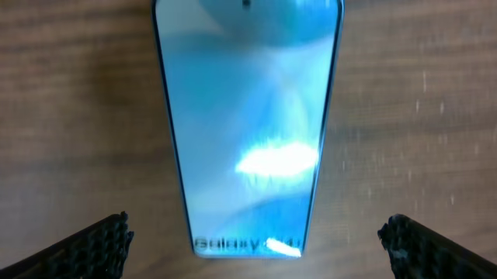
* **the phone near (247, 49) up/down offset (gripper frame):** 5.9 cm up.
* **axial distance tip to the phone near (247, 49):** 4.5 cm.
